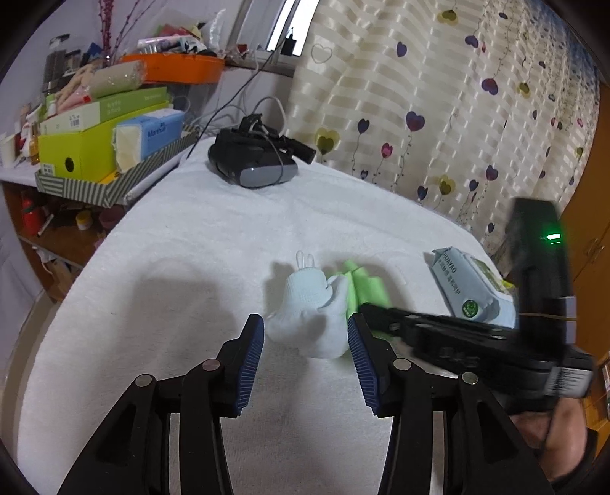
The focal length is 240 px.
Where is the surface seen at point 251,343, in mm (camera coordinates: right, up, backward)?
(-22, -35, -92)

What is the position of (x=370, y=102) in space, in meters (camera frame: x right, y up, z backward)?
(0.176, 0.417, -0.507)

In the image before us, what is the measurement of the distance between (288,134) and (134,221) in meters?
0.413

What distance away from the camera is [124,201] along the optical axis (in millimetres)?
258

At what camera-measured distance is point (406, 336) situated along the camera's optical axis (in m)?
0.117

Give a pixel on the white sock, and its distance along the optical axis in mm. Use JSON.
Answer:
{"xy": [311, 308], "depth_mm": 159}

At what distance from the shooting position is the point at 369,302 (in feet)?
0.569

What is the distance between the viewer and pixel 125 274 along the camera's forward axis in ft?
0.548

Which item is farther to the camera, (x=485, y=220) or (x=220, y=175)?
(x=485, y=220)

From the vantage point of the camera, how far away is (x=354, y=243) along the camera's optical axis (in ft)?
1.032

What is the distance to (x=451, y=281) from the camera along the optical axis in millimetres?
287

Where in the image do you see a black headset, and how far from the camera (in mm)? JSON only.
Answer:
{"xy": [254, 164], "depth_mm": 305}

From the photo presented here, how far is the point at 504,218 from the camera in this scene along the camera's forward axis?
75.3cm

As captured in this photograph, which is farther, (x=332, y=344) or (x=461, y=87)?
(x=461, y=87)

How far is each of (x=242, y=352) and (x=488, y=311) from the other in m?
0.291

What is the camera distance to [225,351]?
8.7cm

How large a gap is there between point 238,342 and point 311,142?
586 mm

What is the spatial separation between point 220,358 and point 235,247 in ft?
0.552

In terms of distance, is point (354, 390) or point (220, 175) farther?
point (220, 175)

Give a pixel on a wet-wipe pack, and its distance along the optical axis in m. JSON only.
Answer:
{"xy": [469, 289], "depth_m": 0.254}
